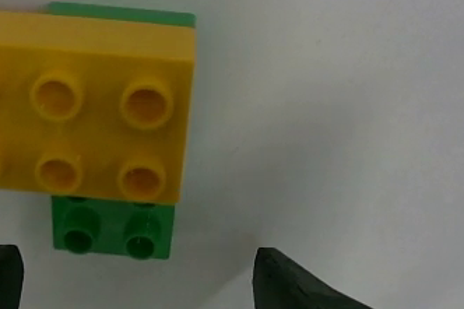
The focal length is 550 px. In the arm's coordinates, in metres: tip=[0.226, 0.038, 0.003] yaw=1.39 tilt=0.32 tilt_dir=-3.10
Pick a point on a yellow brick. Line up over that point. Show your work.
Yellow brick: pixel (32, 101)
Where the gripper would land: (134, 258)
Error right in the image ≈ -0.014 m
Error up in the image ≈ 0.056 m
Image right, in the arm's axes = (cos(yaw), sin(yaw)) = (cos(1.39), sin(1.39)) = (0.180, 0.984)
Image up, in the arm's axes = (-sin(yaw), cos(yaw)) = (-0.984, 0.180)
Move = error right * image right + error up * image up = -0.014 * (0.180, 0.984) + 0.056 * (-0.984, 0.180) = (-0.058, -0.004) m
Target = tip + move = (0.226, 0.038) + (-0.058, -0.004) = (0.168, 0.034) m
Distance to move = sqrt((-0.058)^2 + (-0.004)^2) = 0.058 m
Already lined up (within 0.02 m)? 0.058 >= 0.02, so no
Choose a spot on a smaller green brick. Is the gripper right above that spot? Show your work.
Smaller green brick: pixel (88, 225)
Where the gripper would land: (134, 258)
Error right in the image ≈ -0.011 m
Error up in the image ≈ 0.014 m
Image right, in the arm's axes = (cos(yaw), sin(yaw)) = (cos(1.39), sin(1.39)) = (0.180, 0.984)
Image up, in the arm's axes = (-sin(yaw), cos(yaw)) = (-0.984, 0.180)
Move = error right * image right + error up * image up = -0.011 * (0.180, 0.984) + 0.014 * (-0.984, 0.180) = (-0.016, -0.008) m
Target = tip + move = (0.226, 0.038) + (-0.016, -0.008) = (0.210, 0.030) m
Distance to move = sqrt((-0.016)^2 + (-0.008)^2) = 0.018 m
Lined up (within 0.02 m)? 0.018 < 0.02, so yes
